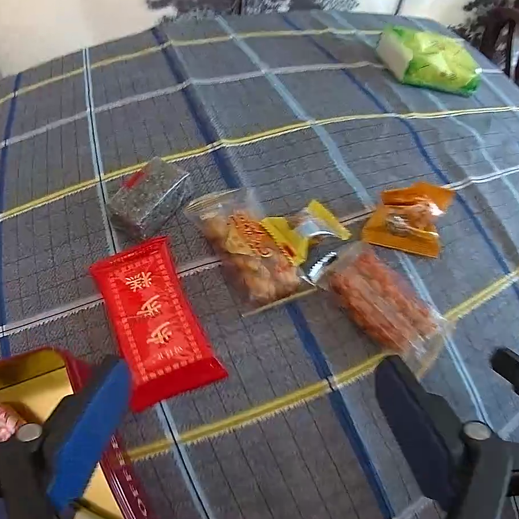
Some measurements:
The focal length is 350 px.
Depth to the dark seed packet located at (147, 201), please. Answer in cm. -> about 23.8 cm
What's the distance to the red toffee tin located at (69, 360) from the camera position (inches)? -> about 6.4 in
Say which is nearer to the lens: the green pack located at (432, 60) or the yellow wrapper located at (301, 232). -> the yellow wrapper
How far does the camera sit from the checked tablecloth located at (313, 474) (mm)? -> about 186 mm
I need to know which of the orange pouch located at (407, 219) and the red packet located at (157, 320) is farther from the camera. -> the orange pouch
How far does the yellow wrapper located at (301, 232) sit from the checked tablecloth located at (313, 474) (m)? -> about 0.160 m
